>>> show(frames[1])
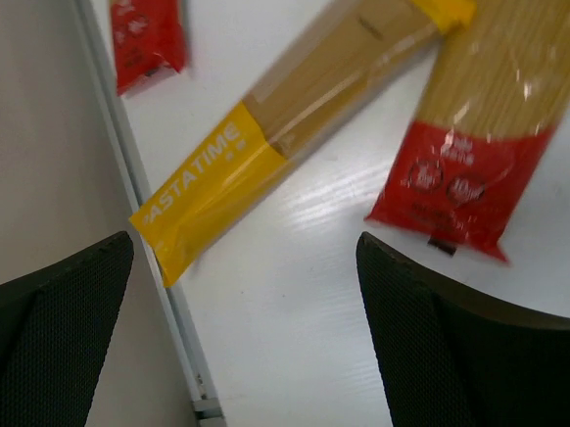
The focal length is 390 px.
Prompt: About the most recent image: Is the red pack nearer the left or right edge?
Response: Right

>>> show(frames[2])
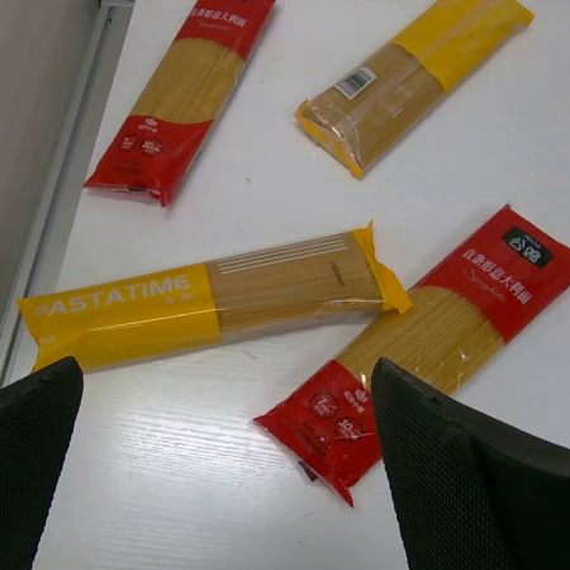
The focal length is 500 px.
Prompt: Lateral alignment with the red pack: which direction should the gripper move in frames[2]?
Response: Left

